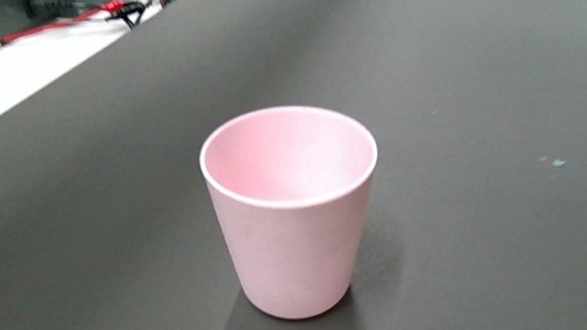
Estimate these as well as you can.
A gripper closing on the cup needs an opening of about 6.9 cm.
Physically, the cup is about 10.0 cm in length.
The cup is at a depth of 19.2 cm.
